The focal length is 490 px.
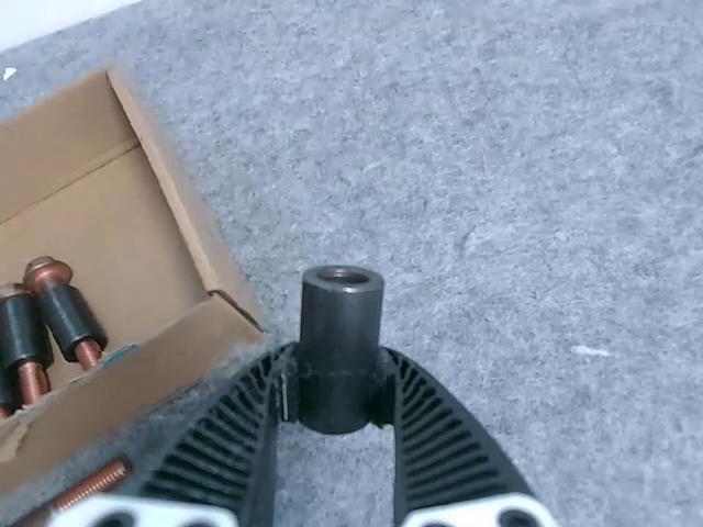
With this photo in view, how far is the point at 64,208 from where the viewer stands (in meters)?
0.275

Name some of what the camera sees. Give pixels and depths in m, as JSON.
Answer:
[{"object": "upright black sleeve", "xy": [342, 328], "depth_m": 0.108}]

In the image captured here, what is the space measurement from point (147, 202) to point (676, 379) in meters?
0.255

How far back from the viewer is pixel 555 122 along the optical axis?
0.787ft

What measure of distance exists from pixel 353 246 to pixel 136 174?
0.137 m

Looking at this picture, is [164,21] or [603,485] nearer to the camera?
[603,485]

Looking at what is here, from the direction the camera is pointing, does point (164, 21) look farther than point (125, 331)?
Yes

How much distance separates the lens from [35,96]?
334mm

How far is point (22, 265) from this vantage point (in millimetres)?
262

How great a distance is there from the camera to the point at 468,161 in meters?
0.239

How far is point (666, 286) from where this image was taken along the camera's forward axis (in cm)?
19.4

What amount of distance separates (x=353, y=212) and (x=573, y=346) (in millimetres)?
113

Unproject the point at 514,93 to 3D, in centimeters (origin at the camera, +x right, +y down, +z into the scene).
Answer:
(7.7, -8.6, 25.3)

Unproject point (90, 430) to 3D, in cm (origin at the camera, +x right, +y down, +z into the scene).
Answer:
(-11.1, 6.8, 20.1)

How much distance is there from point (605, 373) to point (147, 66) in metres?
0.317

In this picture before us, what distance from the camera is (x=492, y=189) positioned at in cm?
22.9

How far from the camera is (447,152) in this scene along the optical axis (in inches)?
9.61

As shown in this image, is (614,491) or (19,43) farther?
(19,43)
